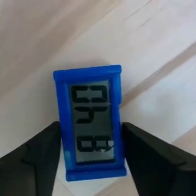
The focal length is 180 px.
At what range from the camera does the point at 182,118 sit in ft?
0.391

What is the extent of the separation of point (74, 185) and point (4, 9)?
12.1cm

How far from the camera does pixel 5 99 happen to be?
0.346 ft

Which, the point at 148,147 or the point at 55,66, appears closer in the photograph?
the point at 148,147

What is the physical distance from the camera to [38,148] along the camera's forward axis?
6.7 centimetres

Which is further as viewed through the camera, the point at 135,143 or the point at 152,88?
the point at 152,88

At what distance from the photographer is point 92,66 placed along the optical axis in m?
0.108

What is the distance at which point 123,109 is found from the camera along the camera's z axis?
114 mm

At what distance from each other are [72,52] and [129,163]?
0.231 ft

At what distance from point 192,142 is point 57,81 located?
9.5cm

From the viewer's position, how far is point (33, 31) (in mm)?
101

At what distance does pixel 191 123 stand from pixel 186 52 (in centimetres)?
4.5

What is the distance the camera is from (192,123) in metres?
0.120

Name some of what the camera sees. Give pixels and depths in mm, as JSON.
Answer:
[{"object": "small blue clock", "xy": [88, 122], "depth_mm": 98}]

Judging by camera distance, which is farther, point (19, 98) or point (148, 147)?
point (19, 98)

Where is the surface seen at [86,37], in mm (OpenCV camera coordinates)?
(-7, -36, 105)

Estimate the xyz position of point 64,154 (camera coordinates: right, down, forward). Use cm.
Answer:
(-1.9, 3.2, 9.9)

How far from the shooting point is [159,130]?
0.390 ft
